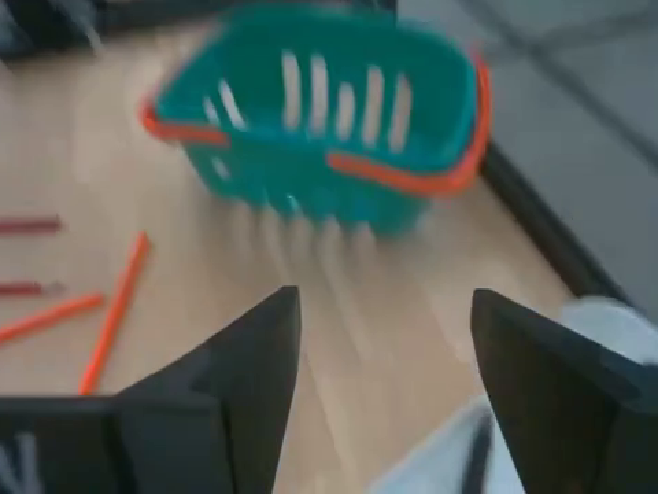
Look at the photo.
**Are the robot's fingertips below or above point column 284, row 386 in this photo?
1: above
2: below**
1

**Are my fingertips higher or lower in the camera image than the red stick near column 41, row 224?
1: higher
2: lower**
2

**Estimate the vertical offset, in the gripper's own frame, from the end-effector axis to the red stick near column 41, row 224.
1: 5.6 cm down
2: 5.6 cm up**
1

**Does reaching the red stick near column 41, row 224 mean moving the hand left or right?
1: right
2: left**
2

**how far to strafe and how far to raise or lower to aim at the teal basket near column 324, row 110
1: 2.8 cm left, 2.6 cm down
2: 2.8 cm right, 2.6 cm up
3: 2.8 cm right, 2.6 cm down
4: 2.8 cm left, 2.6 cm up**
4

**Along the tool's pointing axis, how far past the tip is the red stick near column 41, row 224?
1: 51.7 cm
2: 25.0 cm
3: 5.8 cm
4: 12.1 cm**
2

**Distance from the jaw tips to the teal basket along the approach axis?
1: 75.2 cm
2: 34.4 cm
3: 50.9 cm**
2

